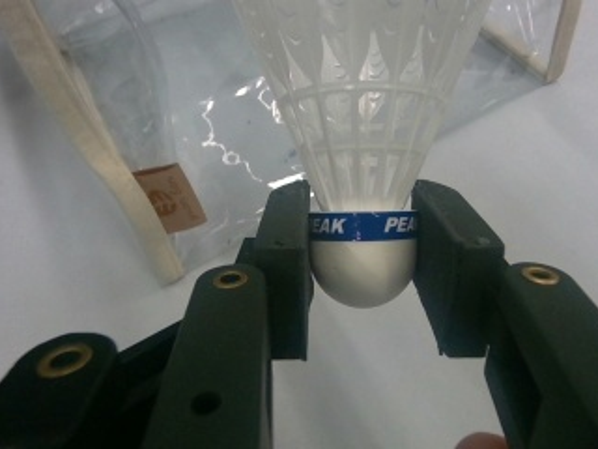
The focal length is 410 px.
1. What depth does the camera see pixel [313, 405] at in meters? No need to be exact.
0.16 metres
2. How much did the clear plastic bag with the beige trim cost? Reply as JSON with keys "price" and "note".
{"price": null, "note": "can't tell the bag's price from the photo"}
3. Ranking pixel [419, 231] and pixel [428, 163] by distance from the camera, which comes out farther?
pixel [428, 163]
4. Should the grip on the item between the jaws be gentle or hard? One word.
Gentle
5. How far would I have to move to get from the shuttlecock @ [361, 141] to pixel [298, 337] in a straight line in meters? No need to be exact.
0.04 metres
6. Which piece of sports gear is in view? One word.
Shuttlecock
